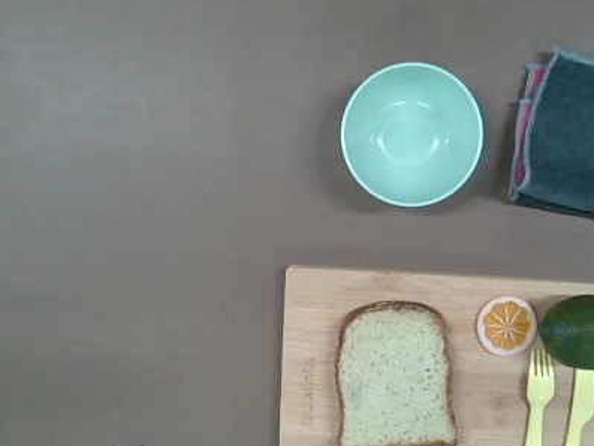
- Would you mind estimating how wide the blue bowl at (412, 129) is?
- Roughly 120 mm.
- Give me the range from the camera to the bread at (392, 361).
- Close to 553 mm.
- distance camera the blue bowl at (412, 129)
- 528 mm or so.
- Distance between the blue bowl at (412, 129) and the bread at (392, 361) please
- 218 mm or so.
